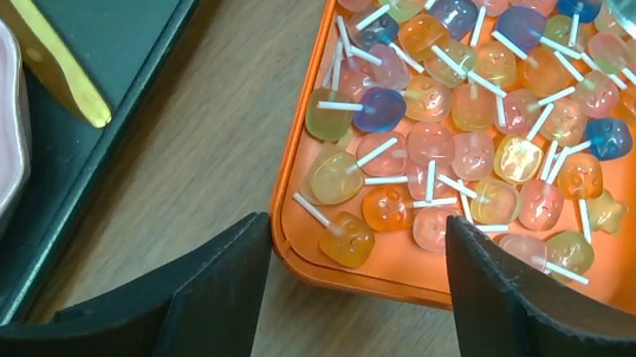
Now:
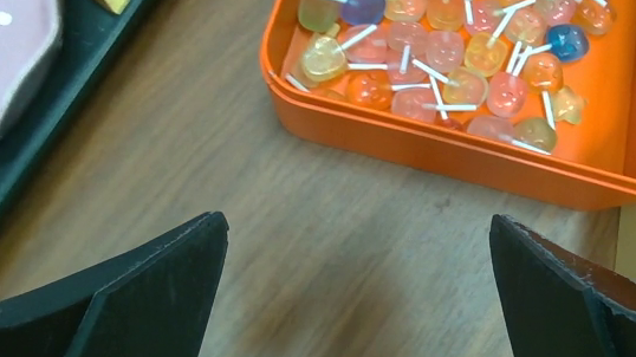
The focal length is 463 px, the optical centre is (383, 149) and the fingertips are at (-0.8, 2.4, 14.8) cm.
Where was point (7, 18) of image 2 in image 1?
out of view
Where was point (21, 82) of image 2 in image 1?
out of view
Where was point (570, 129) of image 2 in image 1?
[607, 239]
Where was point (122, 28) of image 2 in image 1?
[106, 149]
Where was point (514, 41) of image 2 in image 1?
[550, 139]
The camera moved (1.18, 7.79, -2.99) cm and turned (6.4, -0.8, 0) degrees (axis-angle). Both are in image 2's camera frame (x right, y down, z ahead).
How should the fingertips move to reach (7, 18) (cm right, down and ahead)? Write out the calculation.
Match in image 1: out of view, so can't triangulate
Estimated depth ≈ 21.1 cm
Right of the camera ≈ -17.4 cm
Down from the camera ≈ -6.1 cm
From the fingertips = (right, down, depth) - fingertips = (-17.4, -6.1, 21.1) - (-0.8, 2.4, 14.8) = (-16.6, -8.5, 6.3) cm
Between the fingers? no
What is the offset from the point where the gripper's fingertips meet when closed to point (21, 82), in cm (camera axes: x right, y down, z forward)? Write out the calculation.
Match in image 1: out of view, so can't triangulate
Estimated depth ≈ 19.2 cm
Right of the camera ≈ -15.3 cm
Down from the camera ≈ -2.8 cm
From the fingertips = (right, down, depth) - fingertips = (-15.3, -2.8, 19.2) - (-0.8, 2.4, 14.8) = (-14.5, -5.2, 4.4) cm
Between the fingers? no
